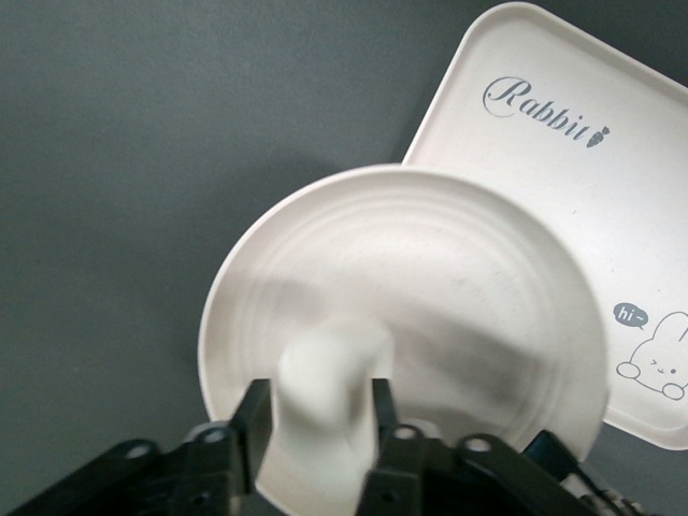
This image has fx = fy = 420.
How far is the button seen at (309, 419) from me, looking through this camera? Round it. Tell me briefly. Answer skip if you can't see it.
skip
Does the photo show a plate? Answer yes or no.
Yes.
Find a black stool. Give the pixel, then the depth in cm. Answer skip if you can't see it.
skip
For this image, determine the depth of the spot at (446, 282). Round it. Tell me briefly.
The spot at (446, 282) is at a depth of 22 centimetres.
How far into the scene is the spot at (27, 353), counting from the camera? Round it. Answer in a sentence.
The estimated depth of the spot at (27, 353) from the camera is 31 centimetres.
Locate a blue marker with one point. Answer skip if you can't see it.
skip
